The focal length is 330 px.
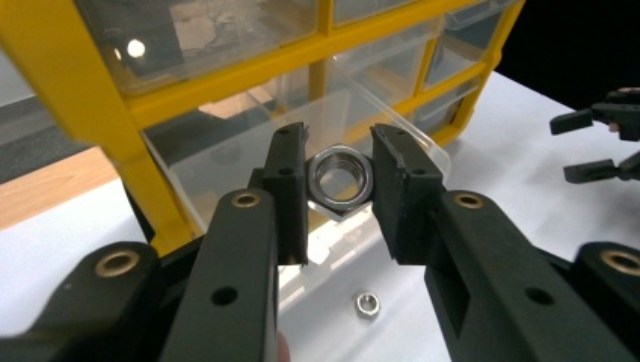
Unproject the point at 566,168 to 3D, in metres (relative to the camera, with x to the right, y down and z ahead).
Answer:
(0.266, -0.014, 0.350)

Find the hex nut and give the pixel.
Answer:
[343,180]

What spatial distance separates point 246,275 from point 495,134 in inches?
20.04

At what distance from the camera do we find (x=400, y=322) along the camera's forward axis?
300mm

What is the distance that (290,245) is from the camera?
3.55 inches

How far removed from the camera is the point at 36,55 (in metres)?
0.109

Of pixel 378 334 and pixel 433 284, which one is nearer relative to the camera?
pixel 433 284

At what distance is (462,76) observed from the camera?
35.6 cm

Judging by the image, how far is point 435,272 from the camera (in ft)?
0.275

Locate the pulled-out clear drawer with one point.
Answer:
(317,113)

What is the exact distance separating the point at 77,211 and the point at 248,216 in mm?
384

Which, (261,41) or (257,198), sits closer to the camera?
(257,198)

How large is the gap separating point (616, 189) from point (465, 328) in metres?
0.503

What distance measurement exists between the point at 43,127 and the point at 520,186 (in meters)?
1.772

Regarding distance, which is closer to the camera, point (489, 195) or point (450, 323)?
point (450, 323)

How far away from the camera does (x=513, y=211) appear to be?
1.280 ft

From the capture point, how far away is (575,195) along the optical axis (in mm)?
411

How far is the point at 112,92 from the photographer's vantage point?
13.2 centimetres

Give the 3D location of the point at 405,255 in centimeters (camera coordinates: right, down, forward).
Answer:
(2.4, 2.1, 9.3)
